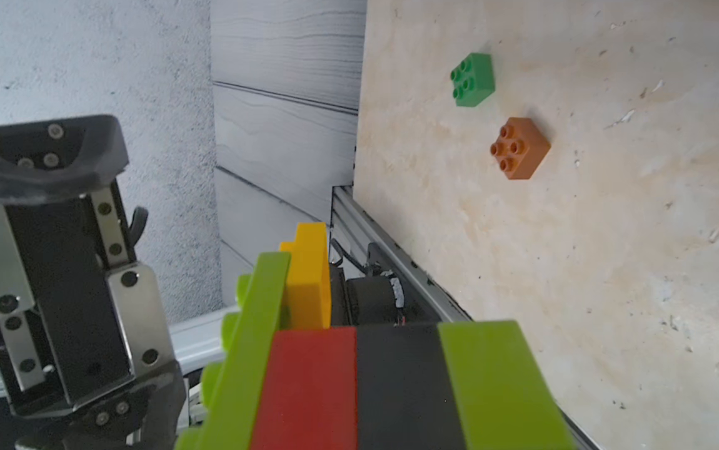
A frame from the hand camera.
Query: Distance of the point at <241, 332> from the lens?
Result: It's 10.0 cm away.
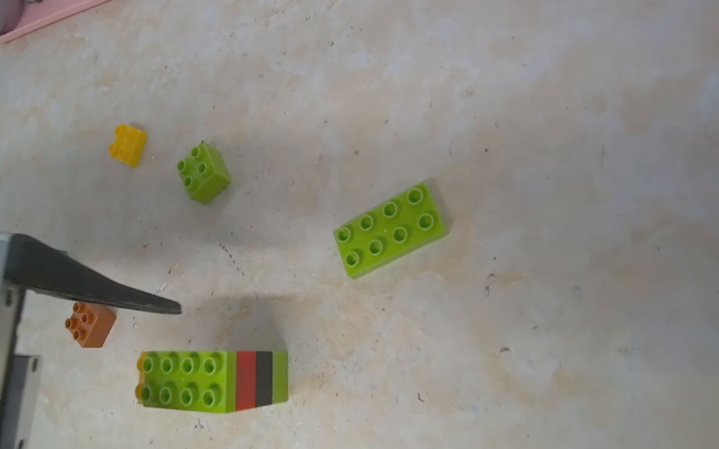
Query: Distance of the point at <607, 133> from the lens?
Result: It's 24.3 cm away.
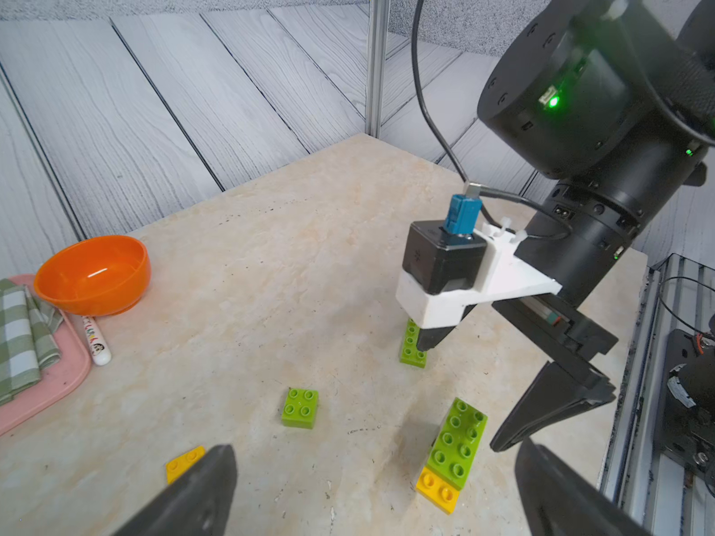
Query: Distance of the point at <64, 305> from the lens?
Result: It's 33.5 cm away.
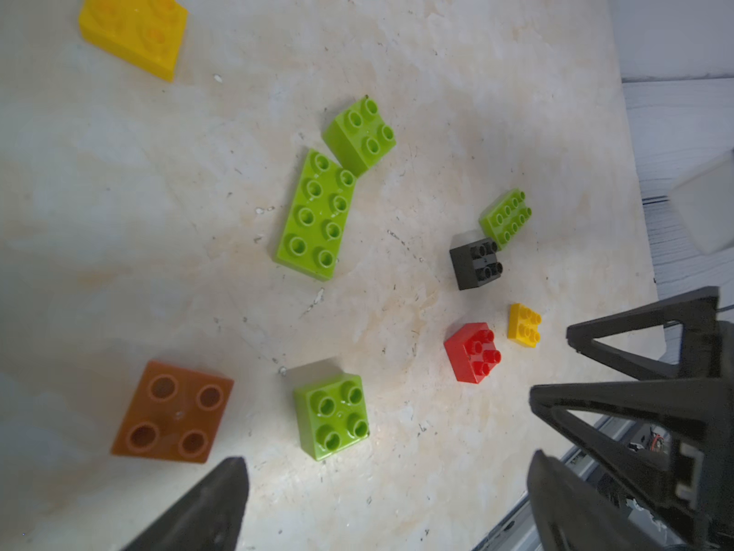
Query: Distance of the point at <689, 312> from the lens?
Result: It's 15.8 cm away.
